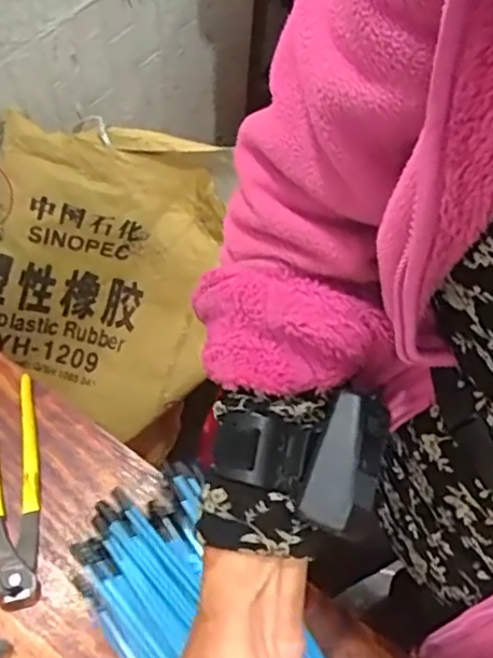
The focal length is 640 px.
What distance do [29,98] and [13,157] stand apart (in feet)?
0.647

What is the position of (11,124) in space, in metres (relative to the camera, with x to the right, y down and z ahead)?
(-0.402, -0.350, 1.054)

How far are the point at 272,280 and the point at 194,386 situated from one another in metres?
0.857

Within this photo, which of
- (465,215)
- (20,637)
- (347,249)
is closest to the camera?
(465,215)

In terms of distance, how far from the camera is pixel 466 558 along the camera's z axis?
14.39 inches

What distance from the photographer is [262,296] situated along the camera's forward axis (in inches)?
12.89

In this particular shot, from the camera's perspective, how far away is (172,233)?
1170mm

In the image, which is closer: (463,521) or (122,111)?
(463,521)

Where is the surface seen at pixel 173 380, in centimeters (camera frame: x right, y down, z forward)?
(-13.4, 9.4, 117.3)

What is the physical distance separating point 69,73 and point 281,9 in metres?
0.958

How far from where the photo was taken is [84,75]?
1.280m

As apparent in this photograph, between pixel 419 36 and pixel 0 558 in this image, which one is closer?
pixel 419 36

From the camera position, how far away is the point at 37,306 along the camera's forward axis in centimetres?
115.9

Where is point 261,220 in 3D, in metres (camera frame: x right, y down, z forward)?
(0.007, -0.056, 0.327)

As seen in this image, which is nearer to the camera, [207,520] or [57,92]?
[207,520]

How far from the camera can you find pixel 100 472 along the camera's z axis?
59.3 centimetres

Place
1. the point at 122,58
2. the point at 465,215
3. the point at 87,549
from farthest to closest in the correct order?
the point at 122,58
the point at 87,549
the point at 465,215

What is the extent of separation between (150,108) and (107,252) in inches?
23.49

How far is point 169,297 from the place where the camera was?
120.0cm

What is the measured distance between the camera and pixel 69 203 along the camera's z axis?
3.576 feet

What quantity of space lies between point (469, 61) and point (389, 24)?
0.062 m

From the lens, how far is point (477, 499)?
0.338 m

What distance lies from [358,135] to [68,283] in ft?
3.211
